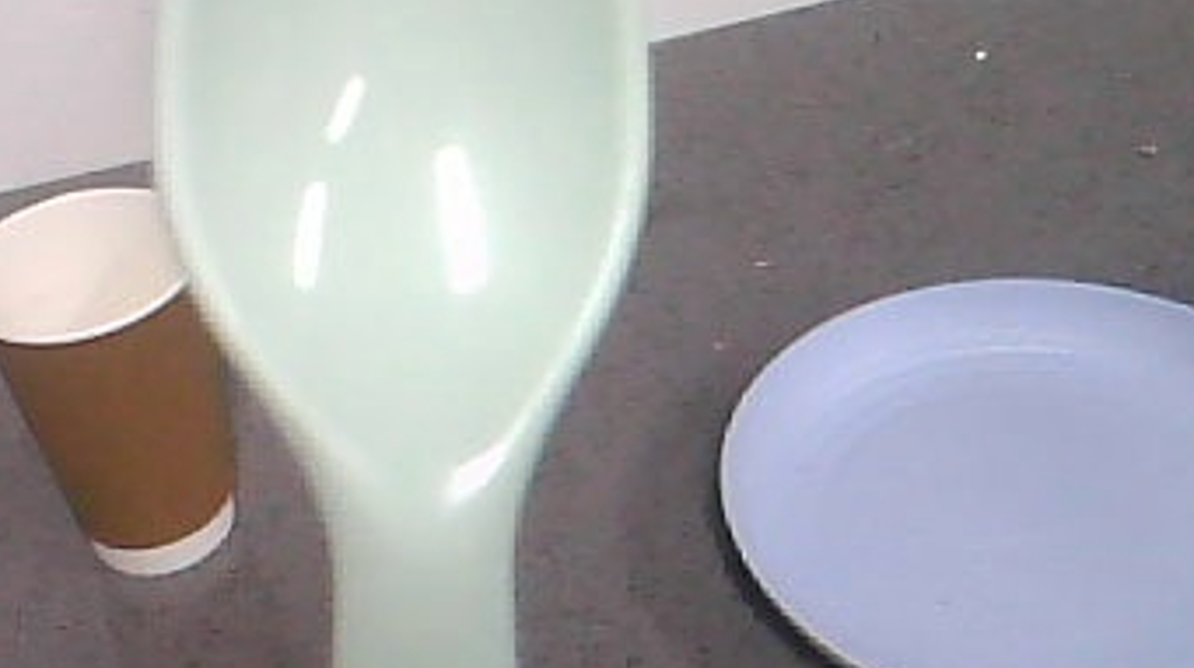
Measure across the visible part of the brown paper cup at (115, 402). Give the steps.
Actual size ≈ 14.7 cm
Endpoints: (38, 203), (179, 568)
Size in the image = √((179 - 38)² + (568 - 203)²) = 391 px
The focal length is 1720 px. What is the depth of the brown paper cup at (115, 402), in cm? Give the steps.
Distance from the camera = focal length × actual size / size in the image = 1720 × 14.7 / 391 = 64.7 cm
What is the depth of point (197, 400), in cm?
61.5
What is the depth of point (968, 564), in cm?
60.3
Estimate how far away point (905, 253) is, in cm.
74.9
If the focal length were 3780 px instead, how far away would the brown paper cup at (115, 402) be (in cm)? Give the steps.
Distance from the camera = focal length × actual size / size in the image = 3780 × 14.7 / 391 = 142.1 cm
